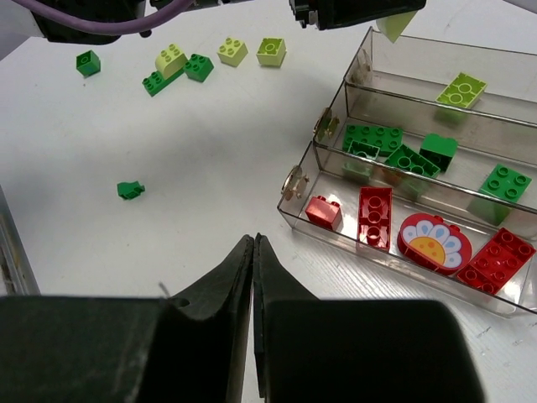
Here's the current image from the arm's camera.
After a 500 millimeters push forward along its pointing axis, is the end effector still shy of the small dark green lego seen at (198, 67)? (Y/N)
N
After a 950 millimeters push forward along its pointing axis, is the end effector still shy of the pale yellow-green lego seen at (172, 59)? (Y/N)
N
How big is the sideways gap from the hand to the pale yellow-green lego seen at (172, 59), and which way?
14.2 centimeters left to line up with the pale yellow-green lego seen at (172, 59).
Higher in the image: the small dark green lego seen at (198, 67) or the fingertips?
In the image, the small dark green lego seen at (198, 67) appears higher than the fingertips.
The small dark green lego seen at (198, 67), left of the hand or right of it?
Looks like left.
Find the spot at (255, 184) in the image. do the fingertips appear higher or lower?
In the image, the fingertips appear lower than the spot at (255, 184).
